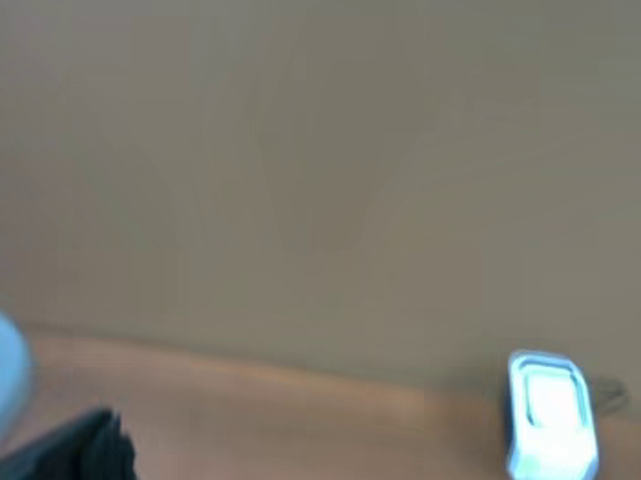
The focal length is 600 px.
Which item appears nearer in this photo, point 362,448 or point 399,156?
point 399,156

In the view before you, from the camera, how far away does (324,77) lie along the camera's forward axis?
1.889 ft

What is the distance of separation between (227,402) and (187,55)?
37.1cm

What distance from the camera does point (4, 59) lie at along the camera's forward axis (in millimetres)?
608

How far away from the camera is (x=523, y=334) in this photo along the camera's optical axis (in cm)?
69.4

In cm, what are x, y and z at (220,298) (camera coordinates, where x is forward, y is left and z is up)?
(72.4, 11.2, -6.8)

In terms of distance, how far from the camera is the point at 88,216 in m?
0.690

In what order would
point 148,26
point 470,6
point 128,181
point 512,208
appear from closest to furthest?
point 470,6
point 148,26
point 512,208
point 128,181

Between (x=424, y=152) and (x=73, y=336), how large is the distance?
46.9 centimetres

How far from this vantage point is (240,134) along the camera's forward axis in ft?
2.028

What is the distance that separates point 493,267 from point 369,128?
21.4 cm

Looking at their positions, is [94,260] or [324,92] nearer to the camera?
[324,92]

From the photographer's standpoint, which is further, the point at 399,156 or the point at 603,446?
the point at 603,446

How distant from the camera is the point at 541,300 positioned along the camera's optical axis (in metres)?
0.668

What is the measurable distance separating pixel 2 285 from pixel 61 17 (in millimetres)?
332

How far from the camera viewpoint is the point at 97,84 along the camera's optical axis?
2.001 ft

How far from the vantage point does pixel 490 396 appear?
0.729 m

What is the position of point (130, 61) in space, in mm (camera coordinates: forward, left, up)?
(593, 175, 169)

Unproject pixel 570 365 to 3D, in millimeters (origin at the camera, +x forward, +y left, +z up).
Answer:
(659, -293, -149)

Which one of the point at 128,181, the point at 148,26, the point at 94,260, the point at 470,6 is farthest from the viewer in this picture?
the point at 94,260

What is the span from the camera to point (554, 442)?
59.7 centimetres

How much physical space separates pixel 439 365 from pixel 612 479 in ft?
0.784

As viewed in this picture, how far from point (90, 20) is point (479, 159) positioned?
38.8 cm
